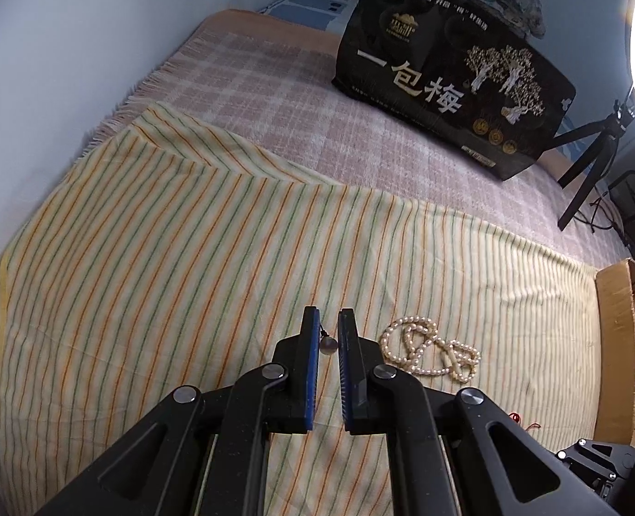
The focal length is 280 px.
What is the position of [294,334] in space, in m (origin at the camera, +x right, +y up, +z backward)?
(-0.013, -0.042, -0.153)

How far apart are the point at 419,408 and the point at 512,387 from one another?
0.184 m

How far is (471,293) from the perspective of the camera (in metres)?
0.192

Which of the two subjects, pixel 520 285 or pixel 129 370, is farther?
pixel 520 285

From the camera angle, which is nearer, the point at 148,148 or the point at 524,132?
the point at 148,148

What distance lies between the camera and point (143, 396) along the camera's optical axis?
0.390ft

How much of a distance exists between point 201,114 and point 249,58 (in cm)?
10.8

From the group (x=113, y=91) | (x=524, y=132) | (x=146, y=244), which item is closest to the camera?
(x=146, y=244)

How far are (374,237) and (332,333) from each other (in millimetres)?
71

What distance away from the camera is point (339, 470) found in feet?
0.423

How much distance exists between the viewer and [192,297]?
146 millimetres

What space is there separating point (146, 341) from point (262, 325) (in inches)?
2.63

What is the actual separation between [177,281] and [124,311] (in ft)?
0.124

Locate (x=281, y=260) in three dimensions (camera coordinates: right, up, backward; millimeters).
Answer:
(-21, -2, -167)

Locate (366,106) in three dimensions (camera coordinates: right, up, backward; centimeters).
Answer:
(4.7, 14.9, -24.8)

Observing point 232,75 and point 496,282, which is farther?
point 232,75

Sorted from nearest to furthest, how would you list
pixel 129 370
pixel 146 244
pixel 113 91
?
pixel 129 370, pixel 146 244, pixel 113 91

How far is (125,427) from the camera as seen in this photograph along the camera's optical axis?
0.357 feet

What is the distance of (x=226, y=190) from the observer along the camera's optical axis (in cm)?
17.6

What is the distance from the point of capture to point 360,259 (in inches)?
7.09

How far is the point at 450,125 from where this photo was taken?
23.4cm

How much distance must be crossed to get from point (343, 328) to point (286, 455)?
0.088 m

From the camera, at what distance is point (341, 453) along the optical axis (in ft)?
0.437
